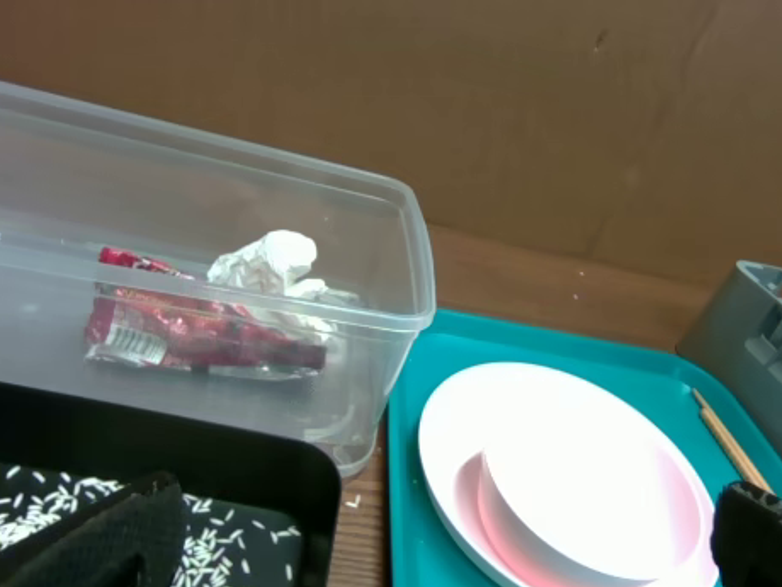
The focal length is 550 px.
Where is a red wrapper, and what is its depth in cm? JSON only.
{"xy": [165, 330], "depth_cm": 23.5}
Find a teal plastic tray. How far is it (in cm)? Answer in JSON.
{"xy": [441, 584], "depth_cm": 26.5}
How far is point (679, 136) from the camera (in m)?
0.60
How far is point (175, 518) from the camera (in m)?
0.09
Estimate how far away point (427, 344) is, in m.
0.43
